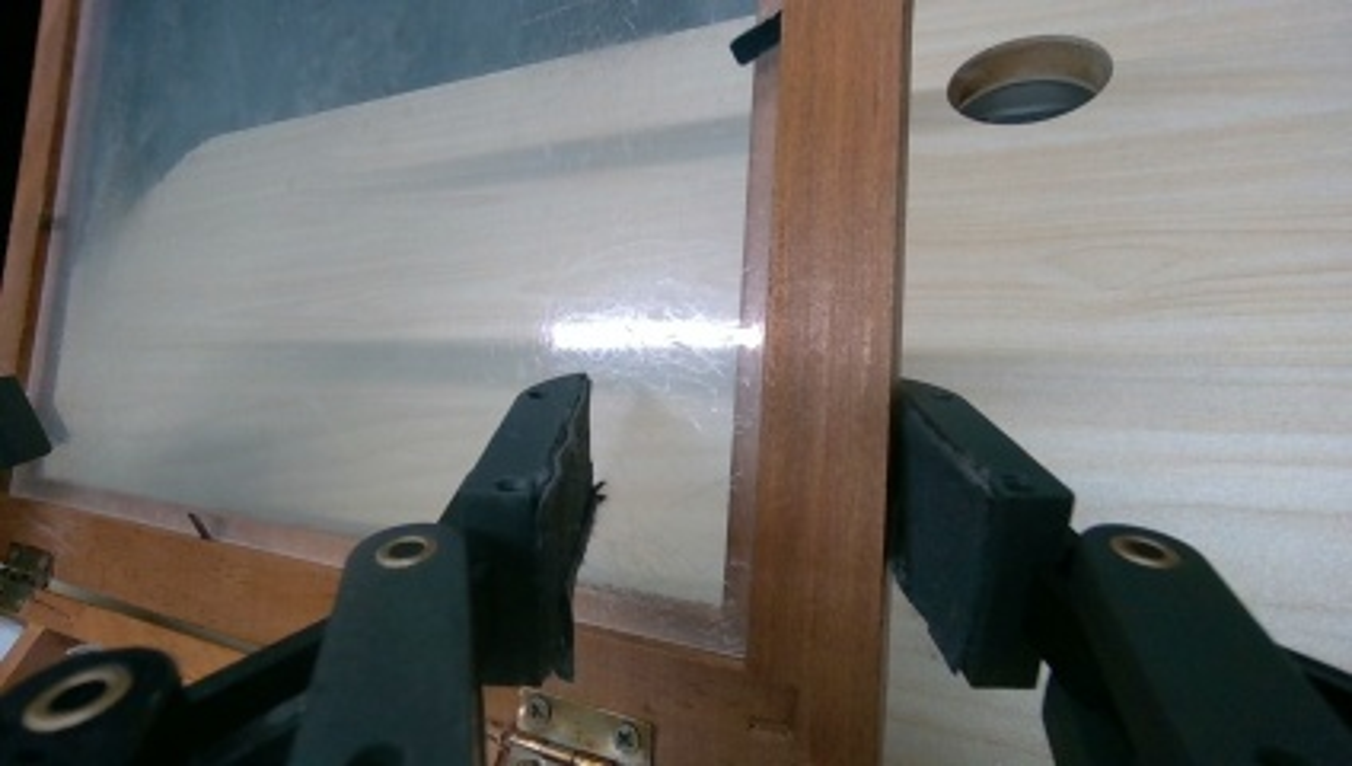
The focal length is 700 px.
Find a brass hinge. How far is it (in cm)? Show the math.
Pixel: (565, 732)
Endpoints: (511, 727), (652, 727)
Apparent size = 652 − 511 = 141 px
True size ≈ 1.8 cm
Distance = focal length × true size ÷ apparent size = 700 × 1.8 ÷ 141 = 8.9 cm
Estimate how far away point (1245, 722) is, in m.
0.048
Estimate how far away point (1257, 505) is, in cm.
13.6
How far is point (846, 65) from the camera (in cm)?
9.7
